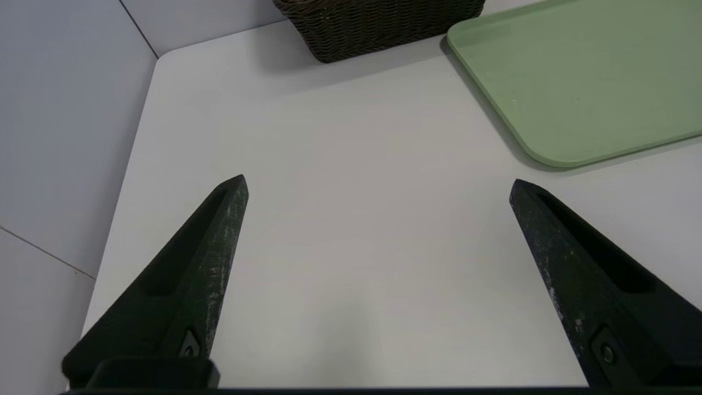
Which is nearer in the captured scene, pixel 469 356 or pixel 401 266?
pixel 469 356

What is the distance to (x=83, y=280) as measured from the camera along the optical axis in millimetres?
337

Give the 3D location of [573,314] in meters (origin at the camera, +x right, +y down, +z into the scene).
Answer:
(0.056, 0.028, 0.087)

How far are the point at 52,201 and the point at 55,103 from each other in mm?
105

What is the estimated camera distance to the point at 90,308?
312mm

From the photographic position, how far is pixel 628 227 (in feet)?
0.90

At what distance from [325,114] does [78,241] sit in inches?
11.27

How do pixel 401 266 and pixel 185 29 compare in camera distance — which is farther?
pixel 185 29

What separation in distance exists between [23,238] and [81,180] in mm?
94

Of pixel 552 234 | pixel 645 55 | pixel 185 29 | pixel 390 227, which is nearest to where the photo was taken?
pixel 552 234

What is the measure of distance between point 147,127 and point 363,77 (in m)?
0.29

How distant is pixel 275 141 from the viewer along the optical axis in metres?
0.40

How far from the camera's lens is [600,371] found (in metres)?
0.08

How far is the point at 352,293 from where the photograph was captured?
280 millimetres

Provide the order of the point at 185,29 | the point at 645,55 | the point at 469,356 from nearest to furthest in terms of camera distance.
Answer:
the point at 469,356 < the point at 645,55 < the point at 185,29

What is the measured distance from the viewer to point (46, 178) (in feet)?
1.07

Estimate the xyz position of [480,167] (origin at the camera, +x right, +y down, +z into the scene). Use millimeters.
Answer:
(123, -31, 334)

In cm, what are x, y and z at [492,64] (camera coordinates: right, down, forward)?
(16.9, -16.1, 41.9)

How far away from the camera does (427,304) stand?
0.869ft

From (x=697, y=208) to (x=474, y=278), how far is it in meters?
0.18

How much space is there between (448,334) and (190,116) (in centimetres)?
40.7

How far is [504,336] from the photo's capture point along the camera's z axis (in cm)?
24.3

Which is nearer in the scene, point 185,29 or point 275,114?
point 275,114
